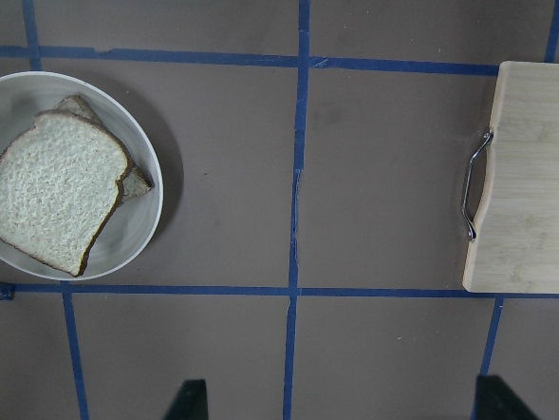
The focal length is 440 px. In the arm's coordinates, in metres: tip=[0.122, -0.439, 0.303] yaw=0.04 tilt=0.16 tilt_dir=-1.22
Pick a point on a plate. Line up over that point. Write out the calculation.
Plate: pixel (30, 92)
Going straight down, the gripper lands at: (302, 206)
Error right in the image: about -0.244 m
Error up in the image: about 0.119 m
Image right, in the arm's axes = (cos(yaw), sin(yaw)) = (cos(0.04), sin(0.04)) = (0.999, 0.040)
Image up, in the arm's axes = (-sin(yaw), cos(yaw)) = (-0.040, 0.999)
Move = error right * image right + error up * image up = -0.244 * (0.999, 0.040) + 0.119 * (-0.040, 0.999) = (-0.249, 0.109) m
Target = tip + move = (0.122, -0.439) + (-0.249, 0.109) = (-0.127, -0.330) m
Length of the move = sqrt((-0.249)^2 + 0.109^2) = 0.272 m
Already lined up (within 0.02 m)? 0.272 >= 0.02, so no
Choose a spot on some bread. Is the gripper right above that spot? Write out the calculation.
Bread: pixel (64, 168)
Going straight down, the gripper lands at: (302, 206)
Error right in the image: about -0.213 m
Error up in the image: about 0.052 m
Image right, in the arm's axes = (cos(yaw), sin(yaw)) = (cos(0.04), sin(0.04)) = (0.999, 0.040)
Image up, in the arm's axes = (-sin(yaw), cos(yaw)) = (-0.040, 0.999)
Move = error right * image right + error up * image up = -0.213 * (0.999, 0.040) + 0.052 * (-0.040, 0.999) = (-0.215, 0.043) m
Target = tip + move = (0.122, -0.439) + (-0.215, 0.043) = (-0.093, -0.396) m
Length of the move = sqrt((-0.215)^2 + 0.043^2) = 0.219 m
Lined up (within 0.02 m)? 0.219 >= 0.02, so no
